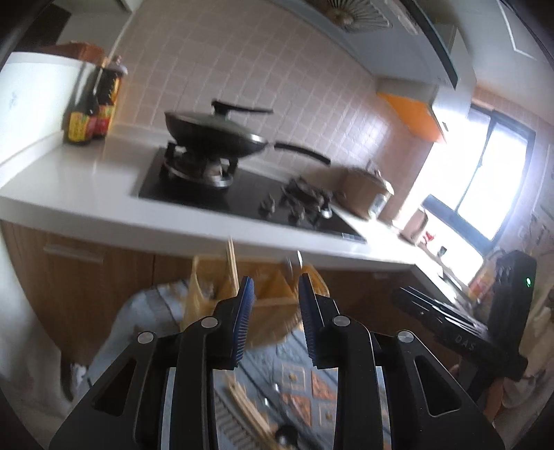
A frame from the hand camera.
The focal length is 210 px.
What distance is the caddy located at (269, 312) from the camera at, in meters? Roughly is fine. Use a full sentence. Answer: Measured from the camera, the caddy located at (269, 312) is 0.25 m away.
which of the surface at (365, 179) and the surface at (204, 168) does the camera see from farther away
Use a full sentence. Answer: Of the surface at (365, 179) and the surface at (204, 168), the one sitting further away is the surface at (365, 179).
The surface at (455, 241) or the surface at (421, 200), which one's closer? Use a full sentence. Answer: Comparing how far the surface at (421, 200) and the surface at (455, 241) are from the camera, the nearer is the surface at (455, 241).
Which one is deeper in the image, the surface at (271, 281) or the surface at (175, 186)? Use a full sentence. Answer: Seen from the camera, of the surface at (175, 186) and the surface at (271, 281) the further one is the surface at (175, 186).
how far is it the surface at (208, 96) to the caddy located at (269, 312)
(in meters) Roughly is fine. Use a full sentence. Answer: The distance separating the surface at (208, 96) and the caddy located at (269, 312) is roughly 0.81 m.
